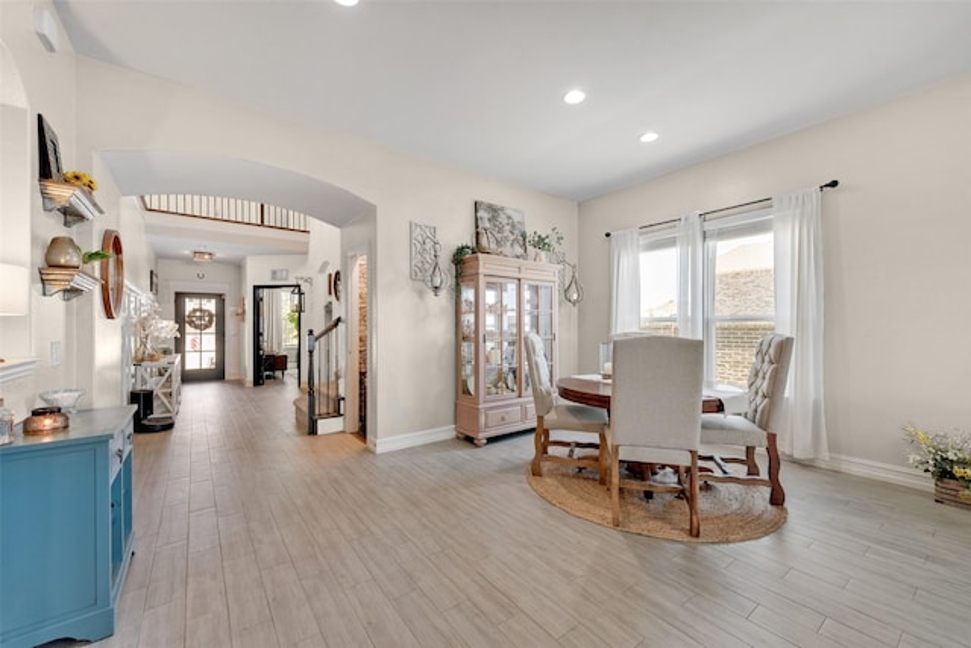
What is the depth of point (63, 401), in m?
1.735
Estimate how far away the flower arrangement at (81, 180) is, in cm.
200.8
